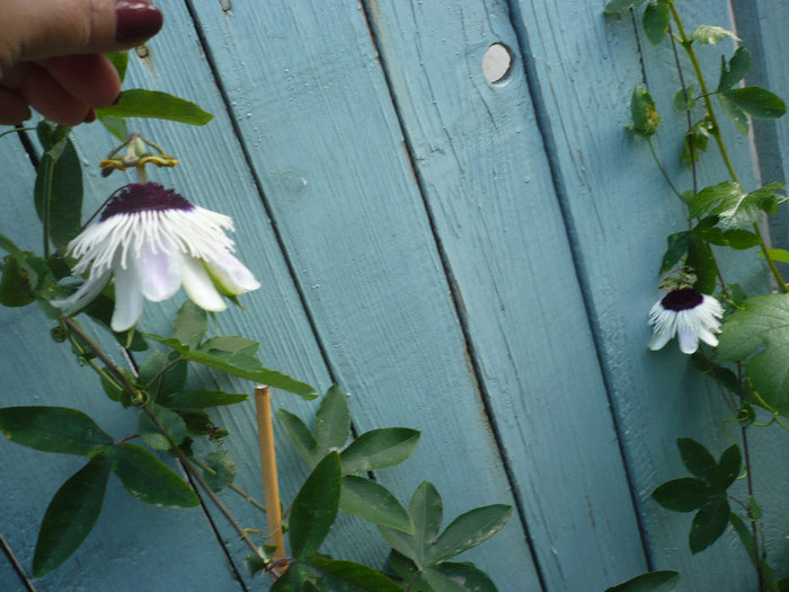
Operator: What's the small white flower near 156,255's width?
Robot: 68 millimeters
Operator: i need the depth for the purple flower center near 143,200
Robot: 455 millimeters
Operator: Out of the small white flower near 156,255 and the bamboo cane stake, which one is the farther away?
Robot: the bamboo cane stake
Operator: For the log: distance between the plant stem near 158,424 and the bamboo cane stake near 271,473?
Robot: 68 millimeters
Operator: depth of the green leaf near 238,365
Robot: 499 millimeters
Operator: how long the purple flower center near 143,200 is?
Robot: 35 millimeters
